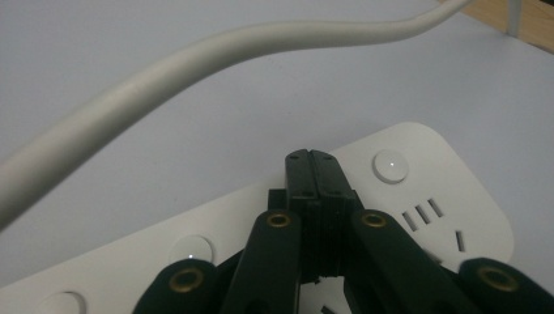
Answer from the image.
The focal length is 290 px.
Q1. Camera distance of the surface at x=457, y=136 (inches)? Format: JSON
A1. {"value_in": 7}

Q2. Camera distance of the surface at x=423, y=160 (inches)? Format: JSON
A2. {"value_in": 5}

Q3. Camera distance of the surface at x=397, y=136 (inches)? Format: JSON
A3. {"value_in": 5}

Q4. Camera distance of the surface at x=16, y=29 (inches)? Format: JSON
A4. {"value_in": 7}

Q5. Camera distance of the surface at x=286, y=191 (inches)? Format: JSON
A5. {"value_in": 3}

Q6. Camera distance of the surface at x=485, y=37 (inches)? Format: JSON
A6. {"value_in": 8}

